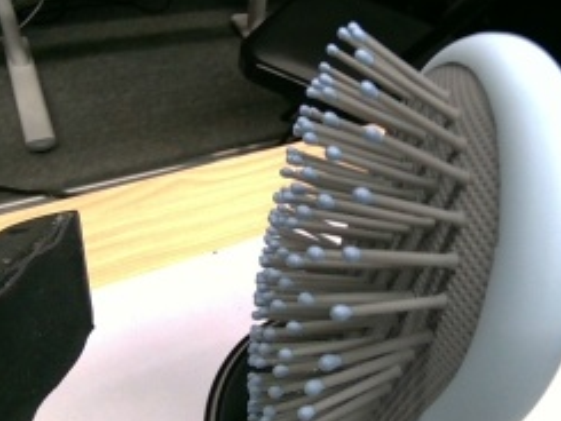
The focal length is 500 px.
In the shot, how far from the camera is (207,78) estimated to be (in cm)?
157.4

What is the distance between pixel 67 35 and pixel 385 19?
3.597 feet

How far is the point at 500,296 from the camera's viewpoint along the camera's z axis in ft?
0.210

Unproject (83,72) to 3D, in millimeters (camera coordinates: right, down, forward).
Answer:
(-585, -411, 1511)

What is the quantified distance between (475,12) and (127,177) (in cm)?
88.0

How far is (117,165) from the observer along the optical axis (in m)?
1.269

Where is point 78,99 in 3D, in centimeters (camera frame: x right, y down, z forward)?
(-56.4, -31.0, 142.2)

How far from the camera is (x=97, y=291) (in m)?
0.294

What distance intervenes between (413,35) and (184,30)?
998 millimetres

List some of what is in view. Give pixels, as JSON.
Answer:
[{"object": "brush", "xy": [454, 273]}]

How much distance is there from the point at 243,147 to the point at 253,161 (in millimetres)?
977

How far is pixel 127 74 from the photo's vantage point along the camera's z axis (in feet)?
5.033

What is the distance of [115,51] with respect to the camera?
1608mm

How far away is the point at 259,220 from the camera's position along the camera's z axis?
0.368 meters

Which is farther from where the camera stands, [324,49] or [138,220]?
[324,49]

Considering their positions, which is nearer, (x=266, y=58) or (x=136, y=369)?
(x=136, y=369)

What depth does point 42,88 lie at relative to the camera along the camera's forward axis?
1.436m

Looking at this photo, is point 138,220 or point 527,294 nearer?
point 527,294
